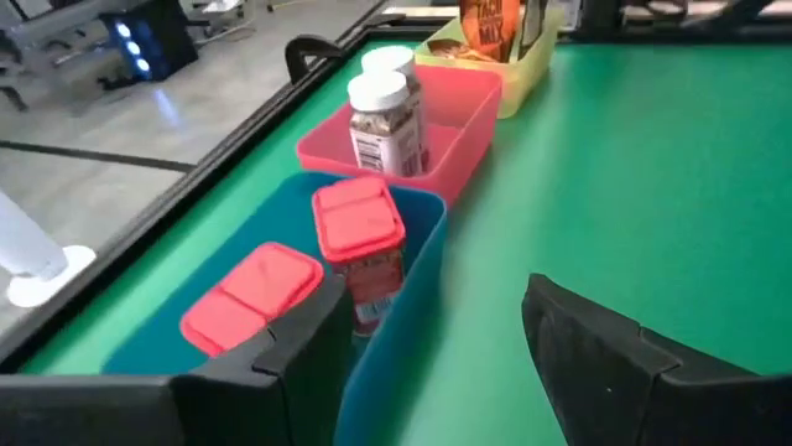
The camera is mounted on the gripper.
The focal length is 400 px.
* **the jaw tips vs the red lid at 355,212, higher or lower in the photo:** lower
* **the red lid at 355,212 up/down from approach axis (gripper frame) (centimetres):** 2 down
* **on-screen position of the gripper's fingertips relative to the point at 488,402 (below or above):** above
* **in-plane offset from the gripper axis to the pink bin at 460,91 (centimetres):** 6 to the right, 5 up
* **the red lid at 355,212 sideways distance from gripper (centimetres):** 4 to the left
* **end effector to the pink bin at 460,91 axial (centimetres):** 39
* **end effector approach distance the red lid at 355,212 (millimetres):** 140
